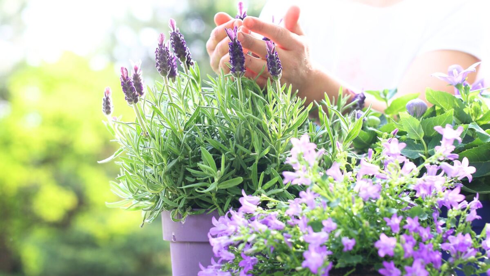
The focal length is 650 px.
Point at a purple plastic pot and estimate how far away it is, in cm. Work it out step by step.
Position in the image: (188, 242)
Endpoints: (188, 215), (188, 275)
Apparent span = 275 − 215 = 60 px
True span ≈ 6.6 cm
Depth = focal length × true span ÷ apparent span = 650 × 6.6 ÷ 60 = 71.5 cm
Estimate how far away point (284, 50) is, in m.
0.780
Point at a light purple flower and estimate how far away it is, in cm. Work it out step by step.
Position in the image: (456, 74)
Endpoints: (432, 76), (479, 63)
Apparent span = √((479 − 432)² + (76 − 63)²) = 49 px
True span ≈ 5.6 cm
Depth = focal length × true span ÷ apparent span = 650 × 5.6 ÷ 49 = 74.3 cm
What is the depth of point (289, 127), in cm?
69.8
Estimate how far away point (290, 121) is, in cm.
70.7
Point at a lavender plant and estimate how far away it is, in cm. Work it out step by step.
Position in the image: (210, 138)
Endpoints: (101, 161), (353, 118)
Apparent span = √((353 − 101)² + (161 − 118)²) = 256 px
True span ≈ 28.1 cm
Depth = focal length × true span ÷ apparent span = 650 × 28.1 ÷ 256 = 71.3 cm
